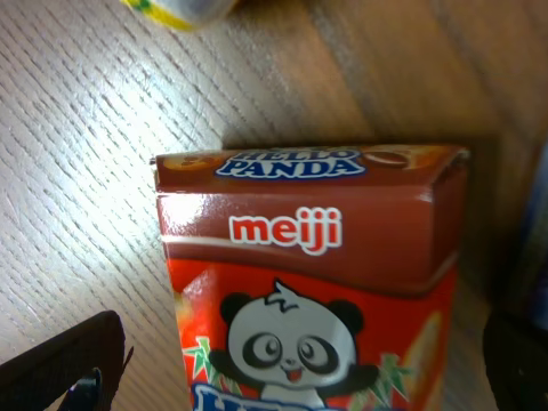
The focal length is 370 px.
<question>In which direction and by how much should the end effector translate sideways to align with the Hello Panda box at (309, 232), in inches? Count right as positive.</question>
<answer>0.1</answer>
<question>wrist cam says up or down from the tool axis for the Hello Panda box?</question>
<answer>up</answer>
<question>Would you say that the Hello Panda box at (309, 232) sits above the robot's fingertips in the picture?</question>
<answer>yes</answer>
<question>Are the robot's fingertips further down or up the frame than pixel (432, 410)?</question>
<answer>up</answer>
